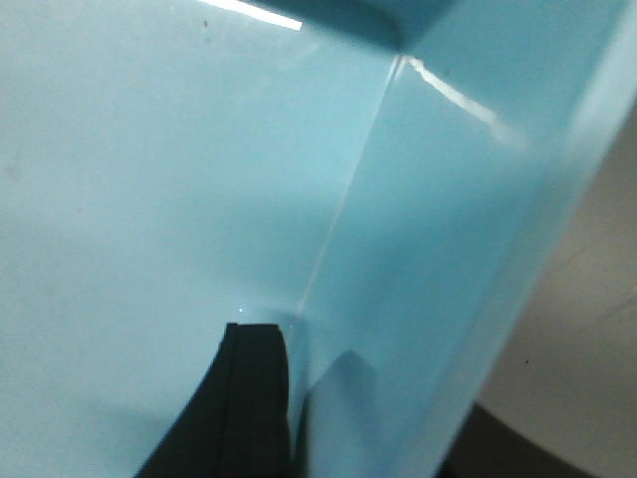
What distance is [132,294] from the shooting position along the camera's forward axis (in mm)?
145

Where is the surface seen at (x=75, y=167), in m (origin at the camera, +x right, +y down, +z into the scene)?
(-0.067, -0.015, 0.138)

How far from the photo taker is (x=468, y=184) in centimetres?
7.4

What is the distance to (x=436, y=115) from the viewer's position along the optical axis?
9.8cm

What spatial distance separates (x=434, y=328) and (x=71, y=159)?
4.49 inches

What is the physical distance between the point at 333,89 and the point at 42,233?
3.61 inches

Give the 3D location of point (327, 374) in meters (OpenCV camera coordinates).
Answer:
(0.002, 0.031, 0.101)

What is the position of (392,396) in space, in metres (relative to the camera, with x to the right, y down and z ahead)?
(0.011, 0.025, 0.071)

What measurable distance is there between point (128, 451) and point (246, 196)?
0.089 m

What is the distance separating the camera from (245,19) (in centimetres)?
13.1

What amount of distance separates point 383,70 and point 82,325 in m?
0.114

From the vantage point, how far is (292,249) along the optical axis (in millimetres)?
144

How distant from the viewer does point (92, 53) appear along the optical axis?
0.432 ft

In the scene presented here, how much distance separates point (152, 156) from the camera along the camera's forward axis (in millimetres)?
137

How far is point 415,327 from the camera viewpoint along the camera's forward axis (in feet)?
0.233

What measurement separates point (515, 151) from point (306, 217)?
8.5 cm

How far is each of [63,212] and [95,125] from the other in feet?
0.087

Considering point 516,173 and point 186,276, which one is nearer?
point 516,173

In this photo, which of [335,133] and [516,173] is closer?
[516,173]

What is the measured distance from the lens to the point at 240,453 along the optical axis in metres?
0.068
